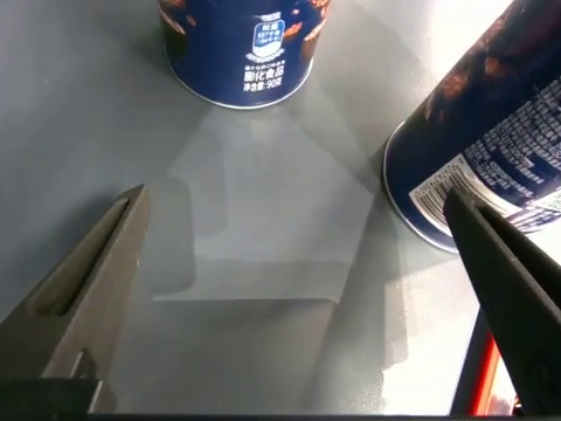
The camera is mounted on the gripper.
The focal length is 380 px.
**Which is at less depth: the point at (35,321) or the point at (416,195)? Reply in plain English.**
The point at (35,321) is closer.

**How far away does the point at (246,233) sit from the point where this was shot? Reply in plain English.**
That's 5.9 inches.

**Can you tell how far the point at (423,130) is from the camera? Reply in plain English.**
That's 5.4 inches.

